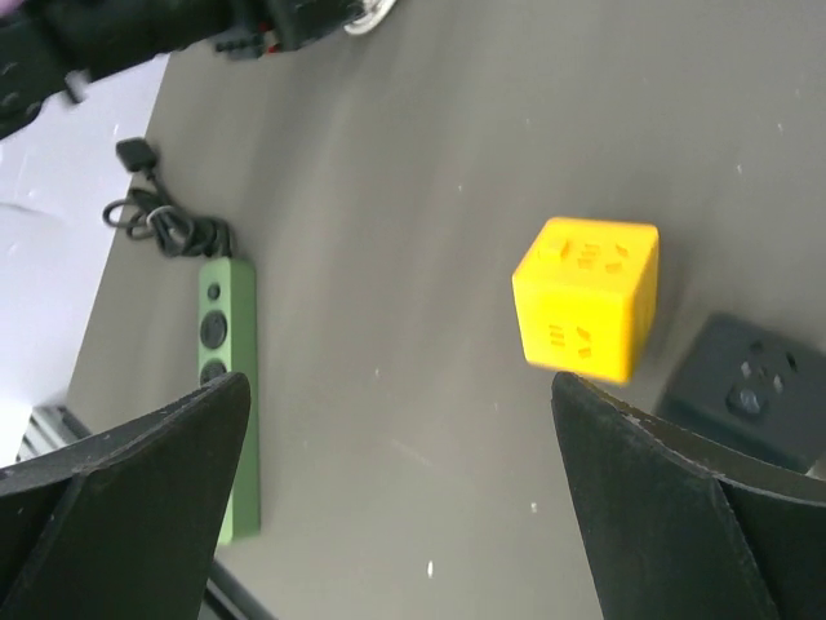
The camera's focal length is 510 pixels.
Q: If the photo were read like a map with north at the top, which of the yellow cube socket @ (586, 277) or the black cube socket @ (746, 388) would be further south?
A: The black cube socket.
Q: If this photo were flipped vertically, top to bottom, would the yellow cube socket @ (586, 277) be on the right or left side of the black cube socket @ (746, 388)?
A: Left.
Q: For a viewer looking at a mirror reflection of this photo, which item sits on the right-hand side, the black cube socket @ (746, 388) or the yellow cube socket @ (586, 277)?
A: The yellow cube socket.
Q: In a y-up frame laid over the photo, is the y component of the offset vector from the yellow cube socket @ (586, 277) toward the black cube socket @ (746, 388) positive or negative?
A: Negative.
